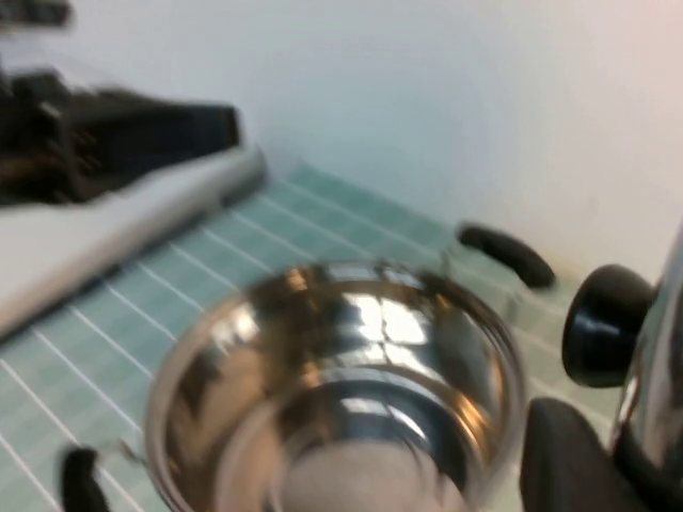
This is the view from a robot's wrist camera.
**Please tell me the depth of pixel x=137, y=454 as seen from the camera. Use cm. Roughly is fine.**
I'd estimate 53 centimetres.

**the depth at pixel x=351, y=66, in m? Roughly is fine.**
0.67 metres from the camera.

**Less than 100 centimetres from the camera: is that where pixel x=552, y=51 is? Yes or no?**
Yes

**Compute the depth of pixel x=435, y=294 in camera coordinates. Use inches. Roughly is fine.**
Looks like 19 inches.

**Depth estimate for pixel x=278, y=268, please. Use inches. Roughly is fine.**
The depth is 27 inches.

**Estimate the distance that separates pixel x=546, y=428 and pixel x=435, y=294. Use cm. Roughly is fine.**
Roughly 37 centimetres in a straight line.

